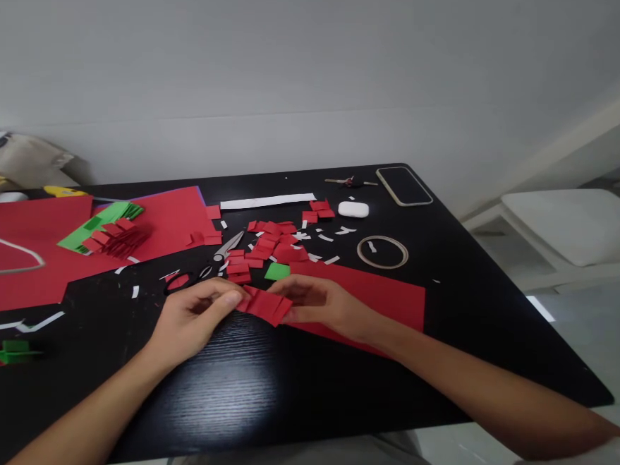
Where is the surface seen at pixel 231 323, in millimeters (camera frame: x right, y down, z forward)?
(-175, 272, 480)

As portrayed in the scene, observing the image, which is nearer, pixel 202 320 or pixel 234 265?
pixel 202 320

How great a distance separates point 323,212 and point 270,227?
0.401 feet

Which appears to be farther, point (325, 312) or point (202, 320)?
point (325, 312)

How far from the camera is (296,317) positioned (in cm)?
24.4

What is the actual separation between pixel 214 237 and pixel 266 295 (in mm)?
208

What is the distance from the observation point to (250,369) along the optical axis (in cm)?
53.9

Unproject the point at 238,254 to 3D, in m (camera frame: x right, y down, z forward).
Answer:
(-0.127, 0.053, 0.384)

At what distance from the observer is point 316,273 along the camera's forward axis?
1.248 ft

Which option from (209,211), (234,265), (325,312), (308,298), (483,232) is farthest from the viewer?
(483,232)

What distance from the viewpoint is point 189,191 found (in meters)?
0.462

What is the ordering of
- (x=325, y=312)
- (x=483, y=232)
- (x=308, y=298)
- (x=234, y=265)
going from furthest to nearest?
(x=483, y=232) > (x=234, y=265) > (x=308, y=298) > (x=325, y=312)

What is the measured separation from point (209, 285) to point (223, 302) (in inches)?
1.42

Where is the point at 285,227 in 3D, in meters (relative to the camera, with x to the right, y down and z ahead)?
(-0.049, -0.013, 0.436)

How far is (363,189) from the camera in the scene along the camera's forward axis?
1.772 ft

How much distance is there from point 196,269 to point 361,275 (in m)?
0.281

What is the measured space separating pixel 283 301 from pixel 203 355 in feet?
1.405

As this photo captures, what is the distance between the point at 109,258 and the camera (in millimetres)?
346

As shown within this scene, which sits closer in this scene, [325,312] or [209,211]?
[325,312]

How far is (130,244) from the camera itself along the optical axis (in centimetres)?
35.3

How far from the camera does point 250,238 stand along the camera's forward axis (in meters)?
0.414

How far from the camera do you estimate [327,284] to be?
29.2cm

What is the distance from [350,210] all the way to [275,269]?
0.732 feet
